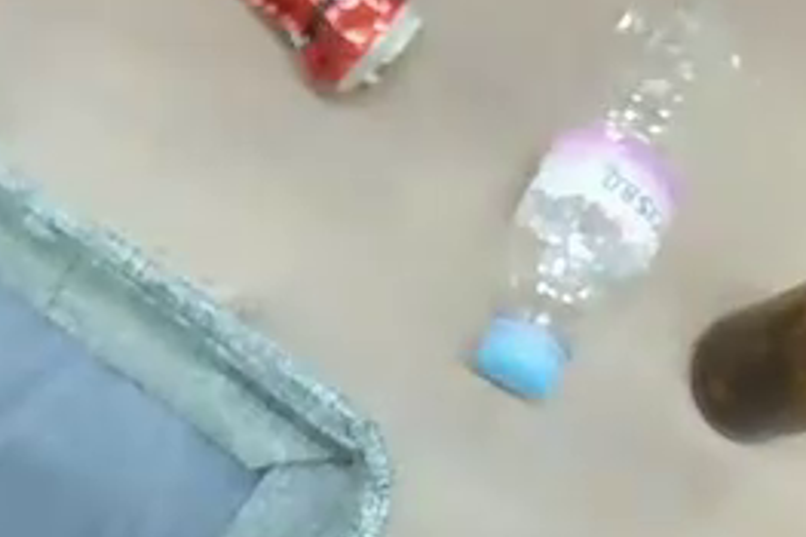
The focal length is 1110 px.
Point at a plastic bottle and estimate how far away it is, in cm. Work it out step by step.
Pixel: (596, 210)
Edges: (537, 170), (663, 233)
Apparent size = √((663 - 537)² + (233 - 170)²) = 141 px
True size ≈ 5.2 cm
Distance = focal length × true size / apparent size = 1110 × 5.2 / 141 = 40.9 cm
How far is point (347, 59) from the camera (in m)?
0.40
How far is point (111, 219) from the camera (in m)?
0.43
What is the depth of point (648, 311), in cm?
42.8
